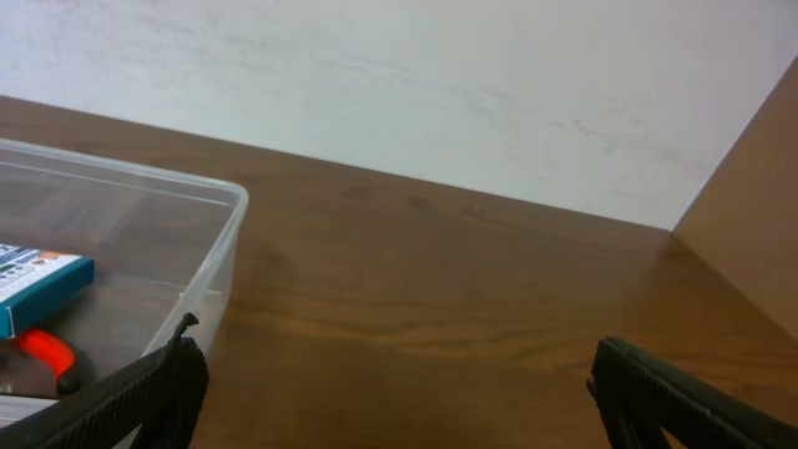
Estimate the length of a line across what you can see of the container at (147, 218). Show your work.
Real size ≈ 14.2 cm
Opposite edges: (84, 377), (125, 163)
Apparent size = √((125 − 84)² + (377 − 163)²) = 218 px
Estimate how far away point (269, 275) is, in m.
0.367
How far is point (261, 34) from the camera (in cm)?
51.4
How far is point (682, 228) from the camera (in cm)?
67.0
